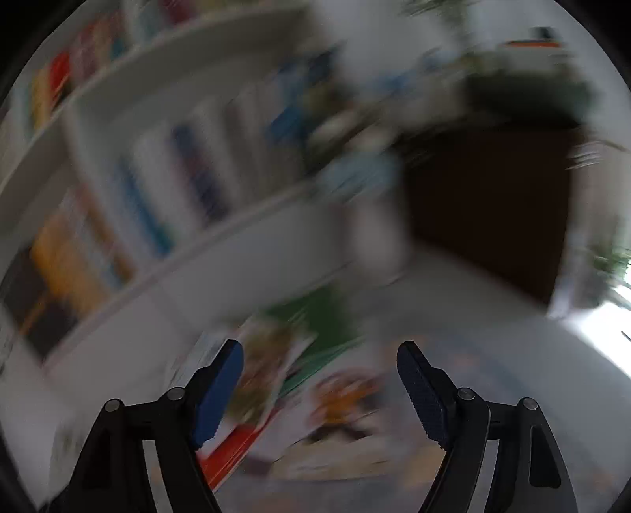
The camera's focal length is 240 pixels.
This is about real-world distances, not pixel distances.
distance from the spot at pixel 501,285 to the spot at pixel 142,391 is roughly seventy centimetres
Seen from the camera, the spot at pixel 433,209 lies at a depth of thirty-nine centimetres.
Of the spot at pixel 385,422 and the spot at pixel 176,164, the one in front from the camera's view is the spot at pixel 385,422.
In the comparison between the spot at pixel 323,347 and the spot at pixel 142,391, the closer to the camera is the spot at pixel 323,347.
The depth at the spot at pixel 501,285 is thirty centimetres.
The vector from the spot at pixel 370,186 to the spot at pixel 433,209 has a length of seventeen centimetres.
From the spot at pixel 385,422 to the spot at pixel 323,347 it is fourteen centimetres.
